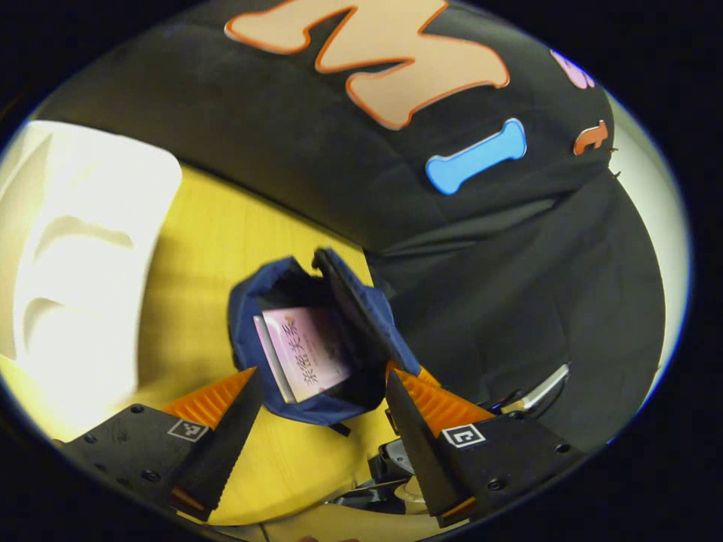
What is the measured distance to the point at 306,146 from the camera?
0.339 m

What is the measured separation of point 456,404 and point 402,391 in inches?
1.31

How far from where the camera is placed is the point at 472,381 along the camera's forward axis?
2.841 feet

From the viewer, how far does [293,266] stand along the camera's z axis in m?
0.398

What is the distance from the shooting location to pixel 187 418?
6.5 centimetres

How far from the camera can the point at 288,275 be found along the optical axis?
1.314 ft

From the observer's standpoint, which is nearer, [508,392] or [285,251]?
[285,251]

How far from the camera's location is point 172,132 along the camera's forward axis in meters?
0.235

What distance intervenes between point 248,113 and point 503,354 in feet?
3.376

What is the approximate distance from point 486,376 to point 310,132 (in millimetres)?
1097

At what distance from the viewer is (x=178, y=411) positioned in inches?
2.64

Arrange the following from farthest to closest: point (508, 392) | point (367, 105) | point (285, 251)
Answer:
point (508, 392) > point (285, 251) > point (367, 105)

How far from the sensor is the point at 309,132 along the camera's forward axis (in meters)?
0.315

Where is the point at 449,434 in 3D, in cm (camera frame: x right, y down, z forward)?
(3.6, 6.9, 6.7)

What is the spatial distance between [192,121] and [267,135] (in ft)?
0.432

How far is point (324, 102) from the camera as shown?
0.263m

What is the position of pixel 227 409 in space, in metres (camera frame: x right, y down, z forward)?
(-0.060, 0.073, 0.081)

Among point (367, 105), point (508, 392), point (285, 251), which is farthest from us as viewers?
point (508, 392)

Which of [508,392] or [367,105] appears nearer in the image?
[367,105]

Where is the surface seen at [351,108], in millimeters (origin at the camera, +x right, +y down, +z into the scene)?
(-5, -271, 280)

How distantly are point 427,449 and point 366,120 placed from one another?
41.5cm

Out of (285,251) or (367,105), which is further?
(285,251)

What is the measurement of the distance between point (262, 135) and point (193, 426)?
0.408 meters
